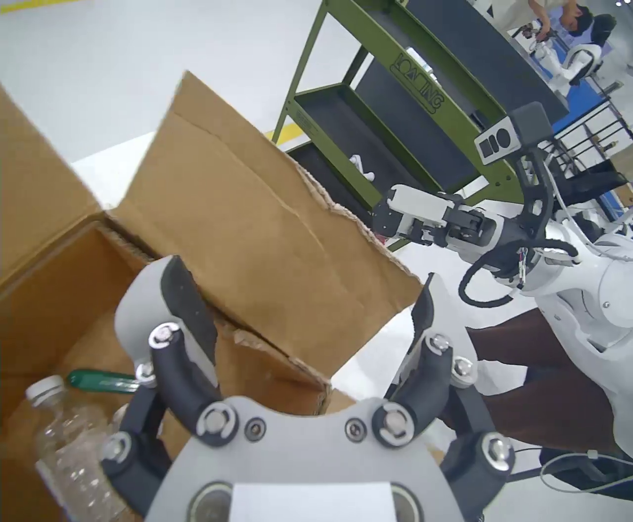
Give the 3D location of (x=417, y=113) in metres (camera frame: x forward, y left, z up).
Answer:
(1.020, -0.485, 0.668)

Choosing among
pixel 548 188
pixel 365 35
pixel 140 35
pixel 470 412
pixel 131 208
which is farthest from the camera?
pixel 140 35

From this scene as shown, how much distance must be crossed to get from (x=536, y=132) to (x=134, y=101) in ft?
4.97

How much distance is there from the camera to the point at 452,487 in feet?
0.19

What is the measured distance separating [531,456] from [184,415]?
2.21 meters

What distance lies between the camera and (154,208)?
0.606 feet

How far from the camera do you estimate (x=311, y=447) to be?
0.06 metres

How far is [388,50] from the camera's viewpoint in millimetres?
560

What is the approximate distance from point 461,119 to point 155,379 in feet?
2.42

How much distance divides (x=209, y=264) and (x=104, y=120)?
1306mm

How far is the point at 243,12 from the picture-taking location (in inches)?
66.07

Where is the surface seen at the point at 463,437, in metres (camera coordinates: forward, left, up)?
(0.070, -0.049, -0.055)

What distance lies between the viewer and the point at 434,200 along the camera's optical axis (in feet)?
0.68

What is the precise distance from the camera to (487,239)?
21.7 centimetres

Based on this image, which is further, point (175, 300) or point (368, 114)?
point (368, 114)

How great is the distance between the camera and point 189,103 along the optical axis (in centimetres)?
15.4

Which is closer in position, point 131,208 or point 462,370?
point 462,370

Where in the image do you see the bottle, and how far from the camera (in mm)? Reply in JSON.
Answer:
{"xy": [64, 434], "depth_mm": 226}
